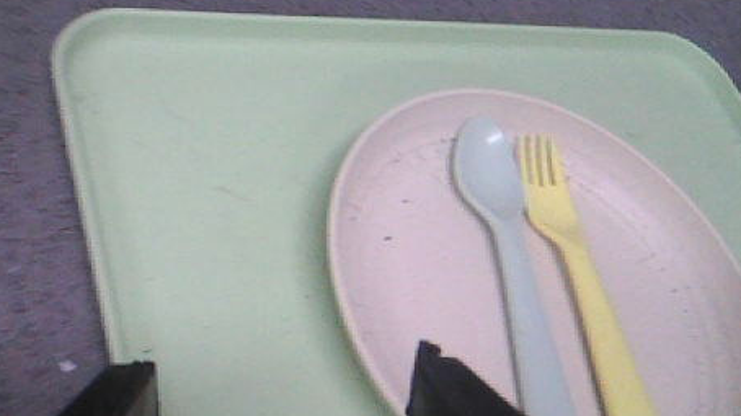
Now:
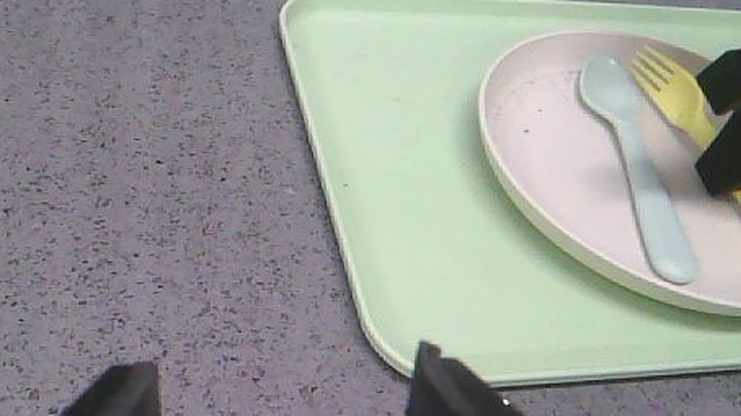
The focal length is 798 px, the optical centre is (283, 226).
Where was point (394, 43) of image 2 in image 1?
[221, 88]
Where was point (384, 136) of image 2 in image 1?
[201, 257]
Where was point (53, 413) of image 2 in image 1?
out of view
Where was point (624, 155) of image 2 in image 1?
[502, 271]
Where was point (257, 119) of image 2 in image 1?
[15, 241]
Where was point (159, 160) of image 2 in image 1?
out of view
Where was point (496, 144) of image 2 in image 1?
[349, 268]
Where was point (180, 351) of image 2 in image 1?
out of view
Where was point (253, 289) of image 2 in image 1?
out of view
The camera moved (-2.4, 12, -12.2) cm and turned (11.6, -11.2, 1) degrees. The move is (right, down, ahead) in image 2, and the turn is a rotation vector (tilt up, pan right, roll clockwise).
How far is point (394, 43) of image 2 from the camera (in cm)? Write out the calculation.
Match in image 1: (221, 88)
Lens distortion: small
Without the rotation = (221, 88) rotated by (-11.6, 11.2, -1) degrees = (377, 251)
Parallax in y = 251 - 43 = 208 px
Pixels from centre = 251 - 226 = 25 px
Depth = (focal length * move down - pixels from centre * move ahead) / parallax = (798 * 12 - 25 * (-12.2)) / 208 = (9576 - (-305)) / 208 = 9881 / 208 = 47.5 cm
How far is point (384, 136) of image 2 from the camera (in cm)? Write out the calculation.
Match in image 1: (201, 257)
Lens distortion: small
Without the rotation = (201, 257) rotated by (-11.6, 11.2, -1) degrees = (360, 423)
Parallax in y = 423 - 136 = 287 px
Pixels from centre = 423 - 226 = 197 px
Depth = (focal length * move down - pixels from centre * move ahead) / parallax = (798 * 12 - 197 * (-12.2)) / 287 = (9576 - (-2403.4)) / 287 = 11979.4 / 287 = 41.7 cm
